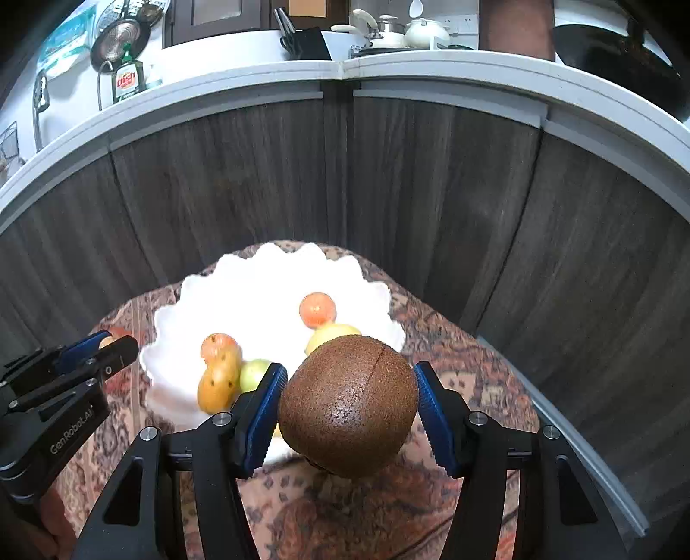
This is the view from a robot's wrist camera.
What is the depth value of the surface at <301, 256>? Reply in plain English. -> The photo places the surface at <301, 256> at a depth of 354 millimetres.
Quick check: how far is the large brown rough fruit at <348, 407> from the surface at <435, 227>? Reply in plain English. -> Taking depth into account, the large brown rough fruit at <348, 407> and the surface at <435, 227> are 350 millimetres apart.
What is the depth value of the surface at <216, 189>? Reply in plain English. -> The camera is separated from the surface at <216, 189> by 410 millimetres.
Estimate depth: the large brown rough fruit at <348, 407>. Reply in plain English. -> Along the camera's viewing axis, the large brown rough fruit at <348, 407> is 83 millimetres out.
Camera distance of the surface at <296, 274>? Reply in plain English. -> Looking through the camera, the surface at <296, 274> is about 356 millimetres away.
